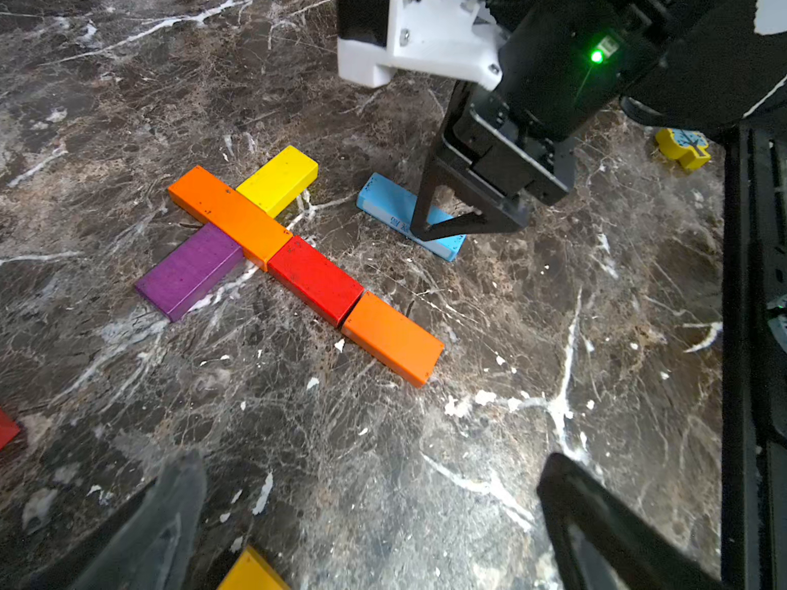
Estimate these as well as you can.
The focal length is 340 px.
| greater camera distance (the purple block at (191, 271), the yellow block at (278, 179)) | The yellow block. |
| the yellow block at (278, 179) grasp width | 1.3 in. |
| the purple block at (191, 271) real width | 1.3 in. |
